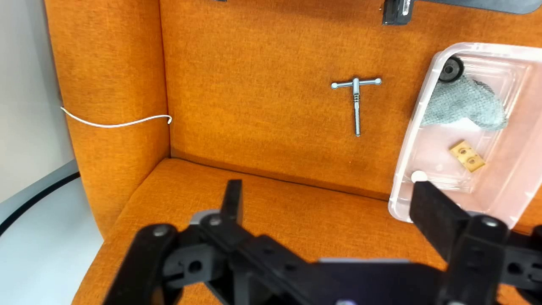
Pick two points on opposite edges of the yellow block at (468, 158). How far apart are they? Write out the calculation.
True size ≈ 8.3 cm
Opposite edges: (455, 143), (478, 169)
Size in the image = sqrt((478 - 455)^2 + (169 - 143)^2) = 35 px
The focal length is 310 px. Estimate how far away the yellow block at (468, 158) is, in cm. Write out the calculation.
Distance from the camera = focal length * true size / size in the image = 310 * 8.3 / 35 = 73.5 cm
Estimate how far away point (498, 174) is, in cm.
73.8
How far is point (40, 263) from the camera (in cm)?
97.3
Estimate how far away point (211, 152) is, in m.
0.937
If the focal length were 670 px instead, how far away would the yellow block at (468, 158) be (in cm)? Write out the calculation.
Distance from the camera = focal length * true size / size in the image = 670 * 8.3 / 35 = 158.9 cm
